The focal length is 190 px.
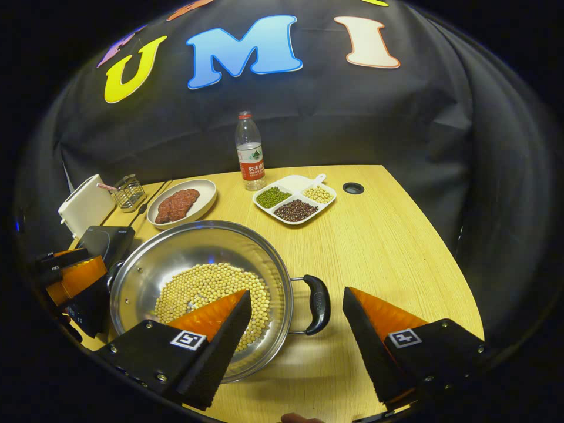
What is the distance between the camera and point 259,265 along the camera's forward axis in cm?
24.9

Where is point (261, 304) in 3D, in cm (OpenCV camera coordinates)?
(-2.9, 13.7, 22.0)

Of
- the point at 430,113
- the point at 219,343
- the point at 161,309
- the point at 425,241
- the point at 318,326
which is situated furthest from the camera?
the point at 430,113

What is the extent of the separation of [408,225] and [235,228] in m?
0.320

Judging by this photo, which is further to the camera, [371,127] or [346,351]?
[371,127]

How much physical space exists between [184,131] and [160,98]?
0.617 ft

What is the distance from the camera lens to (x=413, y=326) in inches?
2.61

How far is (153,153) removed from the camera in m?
0.557

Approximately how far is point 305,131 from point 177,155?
0.448 meters

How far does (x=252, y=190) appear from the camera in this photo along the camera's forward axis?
0.495 m

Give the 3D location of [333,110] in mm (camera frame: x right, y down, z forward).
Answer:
(141, -324, 447)

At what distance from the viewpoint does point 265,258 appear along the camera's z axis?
23.2 centimetres

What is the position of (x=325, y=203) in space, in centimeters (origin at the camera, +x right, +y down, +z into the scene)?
(9.0, -1.9, 38.0)

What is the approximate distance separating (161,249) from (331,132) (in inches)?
20.96

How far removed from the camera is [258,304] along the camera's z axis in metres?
0.220

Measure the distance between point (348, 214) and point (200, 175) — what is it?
534mm

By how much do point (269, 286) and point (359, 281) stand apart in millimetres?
129

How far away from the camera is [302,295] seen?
239 mm

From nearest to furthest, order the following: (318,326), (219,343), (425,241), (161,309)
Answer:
(219,343)
(318,326)
(161,309)
(425,241)

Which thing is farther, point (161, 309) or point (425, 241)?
point (425, 241)

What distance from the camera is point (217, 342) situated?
0.232 ft

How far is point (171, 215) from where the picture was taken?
0.411 m

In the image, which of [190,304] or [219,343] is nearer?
[219,343]
